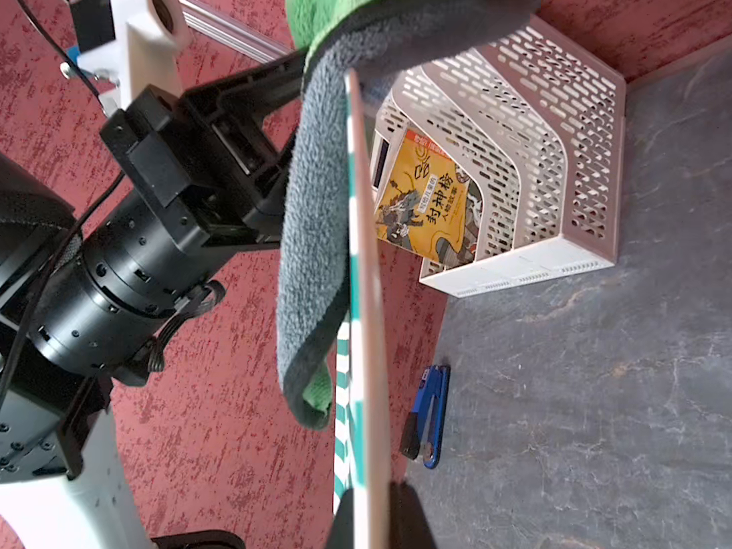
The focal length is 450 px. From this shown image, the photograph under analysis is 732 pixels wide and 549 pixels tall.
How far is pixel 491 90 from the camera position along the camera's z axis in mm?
570

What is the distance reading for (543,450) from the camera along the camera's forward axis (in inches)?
22.09

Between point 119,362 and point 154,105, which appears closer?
point 154,105

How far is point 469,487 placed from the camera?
0.67 metres

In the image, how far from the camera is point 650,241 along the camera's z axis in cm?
50.7

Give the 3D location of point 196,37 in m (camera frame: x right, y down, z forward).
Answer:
(-0.297, -0.390, 0.783)

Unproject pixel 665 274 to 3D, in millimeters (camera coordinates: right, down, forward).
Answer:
(323, -1, 479)

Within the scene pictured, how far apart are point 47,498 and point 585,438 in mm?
502

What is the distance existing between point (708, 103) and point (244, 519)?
2.873 feet

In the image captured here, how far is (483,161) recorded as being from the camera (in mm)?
686

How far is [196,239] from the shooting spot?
18.9 cm

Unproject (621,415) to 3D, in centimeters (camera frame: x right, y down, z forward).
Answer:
(27.2, 13.9, 47.9)

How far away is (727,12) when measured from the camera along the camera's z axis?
48.4 centimetres

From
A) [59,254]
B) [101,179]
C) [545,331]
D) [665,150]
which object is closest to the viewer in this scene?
[59,254]

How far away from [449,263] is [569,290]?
18.7 cm

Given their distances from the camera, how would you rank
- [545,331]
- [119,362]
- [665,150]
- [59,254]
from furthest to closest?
1. [545,331]
2. [665,150]
3. [119,362]
4. [59,254]

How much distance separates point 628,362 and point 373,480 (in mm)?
507

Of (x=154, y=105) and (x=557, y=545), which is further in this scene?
(x=557, y=545)

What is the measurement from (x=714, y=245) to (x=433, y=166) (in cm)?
36.5

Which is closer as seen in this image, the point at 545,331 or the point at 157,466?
the point at 545,331

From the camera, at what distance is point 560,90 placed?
1.800 feet

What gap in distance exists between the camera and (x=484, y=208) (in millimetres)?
680

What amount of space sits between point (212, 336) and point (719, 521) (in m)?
0.69
